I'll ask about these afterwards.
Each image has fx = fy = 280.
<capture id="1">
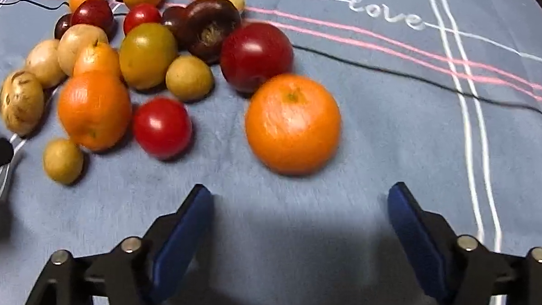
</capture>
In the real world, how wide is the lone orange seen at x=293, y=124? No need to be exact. 43 mm
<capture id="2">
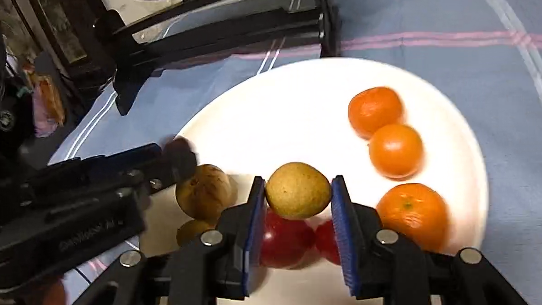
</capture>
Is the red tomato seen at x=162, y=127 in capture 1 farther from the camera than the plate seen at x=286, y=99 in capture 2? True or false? false
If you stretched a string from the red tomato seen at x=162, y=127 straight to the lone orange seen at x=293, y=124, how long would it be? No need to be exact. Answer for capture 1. 62 mm
